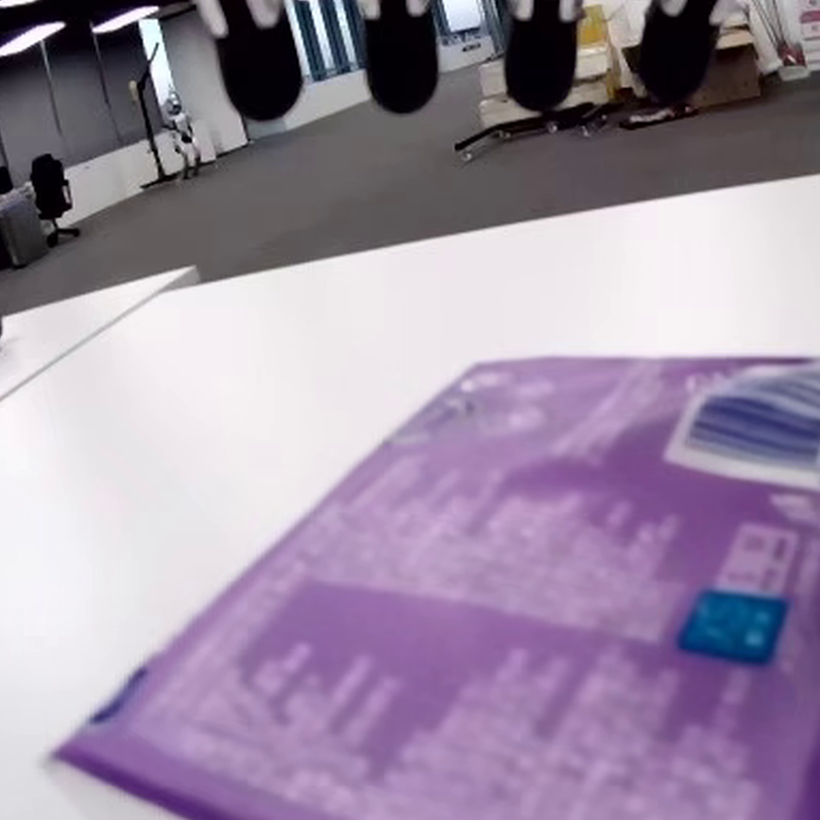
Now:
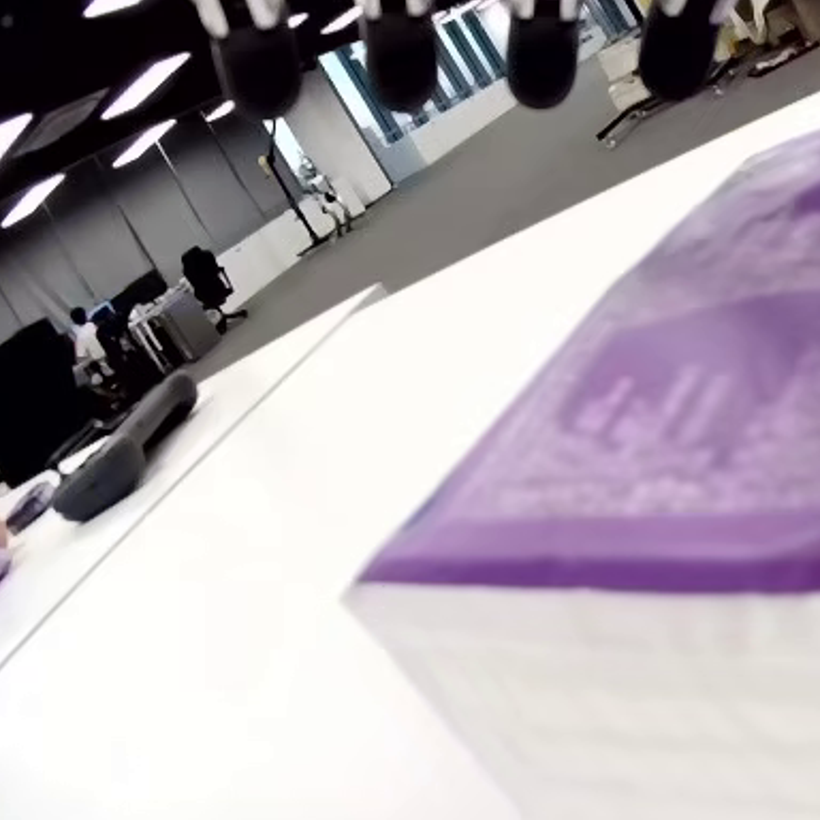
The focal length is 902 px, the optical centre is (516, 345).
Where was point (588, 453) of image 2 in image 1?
[261, 717]
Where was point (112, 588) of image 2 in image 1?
out of view
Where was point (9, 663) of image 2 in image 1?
out of view
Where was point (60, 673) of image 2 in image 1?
out of view
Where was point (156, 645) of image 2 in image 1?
out of view
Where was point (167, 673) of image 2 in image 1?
out of view
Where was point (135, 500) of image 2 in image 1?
out of view
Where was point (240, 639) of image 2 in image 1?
out of view
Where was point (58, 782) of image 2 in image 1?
out of view
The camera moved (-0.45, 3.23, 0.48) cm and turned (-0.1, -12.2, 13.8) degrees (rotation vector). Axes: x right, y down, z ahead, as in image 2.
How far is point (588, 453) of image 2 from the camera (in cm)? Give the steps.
In image 1: (261, 717)
Lens distortion: too large to triangulate
Depth by eye ≈ 8.6 cm
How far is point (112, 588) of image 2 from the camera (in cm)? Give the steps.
In image 1: out of view, so can't triangulate
Depth by eye ≈ 41.7 cm
